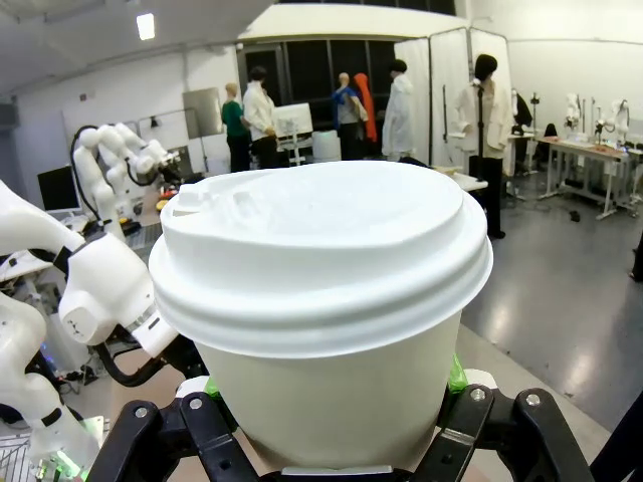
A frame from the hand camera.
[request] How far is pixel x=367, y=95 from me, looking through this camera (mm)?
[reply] 5508 mm
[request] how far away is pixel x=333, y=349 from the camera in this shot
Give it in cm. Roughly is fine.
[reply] 6 cm
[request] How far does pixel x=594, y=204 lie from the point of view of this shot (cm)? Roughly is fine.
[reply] 396 cm
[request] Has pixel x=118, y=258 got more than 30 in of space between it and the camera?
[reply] no
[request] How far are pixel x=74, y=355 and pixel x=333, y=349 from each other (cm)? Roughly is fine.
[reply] 267 cm
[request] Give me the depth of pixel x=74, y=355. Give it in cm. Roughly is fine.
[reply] 202 cm
